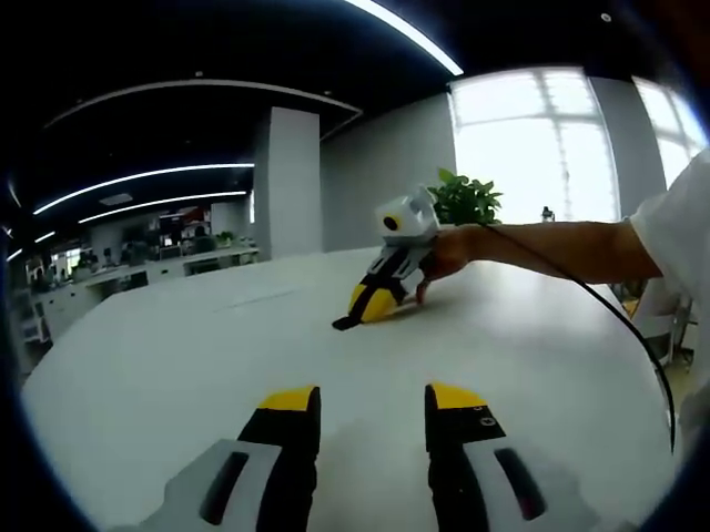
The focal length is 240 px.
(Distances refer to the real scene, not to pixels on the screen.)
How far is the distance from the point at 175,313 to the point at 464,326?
451mm

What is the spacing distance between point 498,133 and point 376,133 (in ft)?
5.53

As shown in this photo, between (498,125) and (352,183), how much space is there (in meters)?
2.23

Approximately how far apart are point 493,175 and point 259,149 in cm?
283.6

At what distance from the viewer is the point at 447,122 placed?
2.14 metres

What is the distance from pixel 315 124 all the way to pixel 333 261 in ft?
9.26

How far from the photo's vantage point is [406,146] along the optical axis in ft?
8.46

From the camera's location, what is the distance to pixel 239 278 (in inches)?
22.40

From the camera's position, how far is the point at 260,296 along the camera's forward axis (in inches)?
15.78

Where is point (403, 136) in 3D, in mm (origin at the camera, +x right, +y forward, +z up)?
(488, 2579, 1793)

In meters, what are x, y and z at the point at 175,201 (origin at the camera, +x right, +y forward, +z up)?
(-4.068, 3.633, 1.649)

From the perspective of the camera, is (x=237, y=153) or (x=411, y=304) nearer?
(x=411, y=304)

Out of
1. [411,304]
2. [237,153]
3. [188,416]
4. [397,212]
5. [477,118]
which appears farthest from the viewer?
[237,153]

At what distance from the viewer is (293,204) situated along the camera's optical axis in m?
2.62

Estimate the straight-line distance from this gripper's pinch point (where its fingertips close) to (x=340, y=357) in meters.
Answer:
0.09

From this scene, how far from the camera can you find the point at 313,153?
2.71 meters

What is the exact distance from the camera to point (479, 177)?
213.0 cm

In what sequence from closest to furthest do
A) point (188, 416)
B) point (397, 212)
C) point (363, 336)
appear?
point (188, 416), point (363, 336), point (397, 212)

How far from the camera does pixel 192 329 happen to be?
0.25 metres

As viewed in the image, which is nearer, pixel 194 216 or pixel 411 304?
pixel 411 304

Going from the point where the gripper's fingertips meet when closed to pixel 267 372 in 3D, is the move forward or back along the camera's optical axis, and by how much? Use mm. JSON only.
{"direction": "forward", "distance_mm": 54}

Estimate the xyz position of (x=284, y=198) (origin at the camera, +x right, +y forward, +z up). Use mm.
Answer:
(-942, 2536, 924)

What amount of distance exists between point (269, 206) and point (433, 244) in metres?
2.55

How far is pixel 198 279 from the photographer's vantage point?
589mm

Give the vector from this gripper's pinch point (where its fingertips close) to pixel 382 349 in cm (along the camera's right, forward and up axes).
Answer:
(1.9, 9.4, -1.9)

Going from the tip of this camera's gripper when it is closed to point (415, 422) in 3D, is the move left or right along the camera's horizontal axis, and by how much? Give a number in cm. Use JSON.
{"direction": "right", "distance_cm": 3.4}

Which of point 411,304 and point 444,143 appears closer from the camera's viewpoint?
point 411,304
